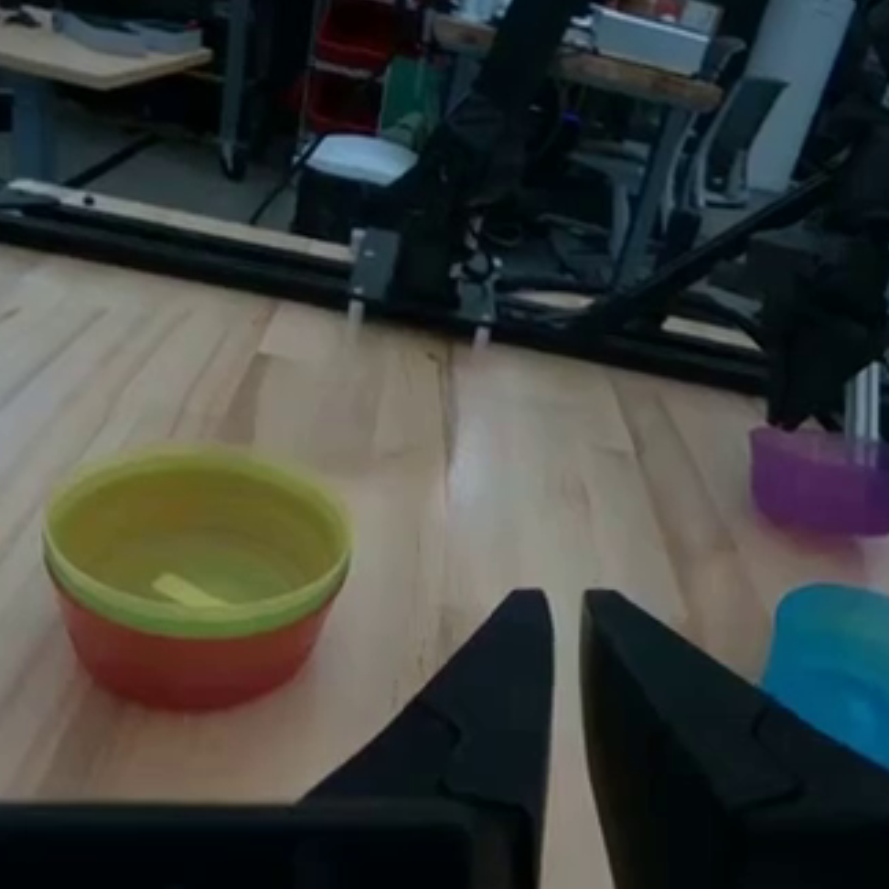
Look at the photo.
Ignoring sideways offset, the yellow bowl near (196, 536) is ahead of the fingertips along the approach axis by 26.2 cm.
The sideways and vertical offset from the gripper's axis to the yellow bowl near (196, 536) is 14.4 cm to the left and 9.9 cm down.
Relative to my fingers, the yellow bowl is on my left.
